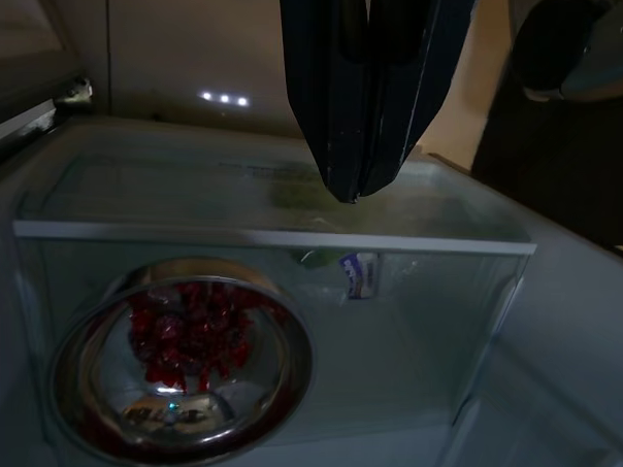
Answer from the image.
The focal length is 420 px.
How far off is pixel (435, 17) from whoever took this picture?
Approximately 65 mm.
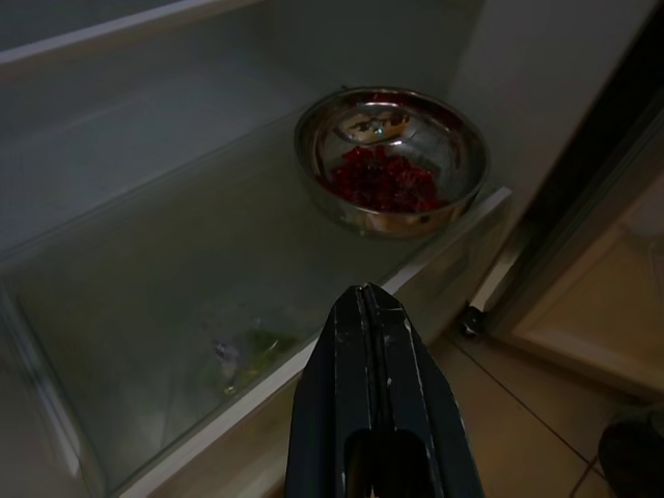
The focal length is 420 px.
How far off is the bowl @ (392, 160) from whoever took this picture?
Approximately 430 mm.
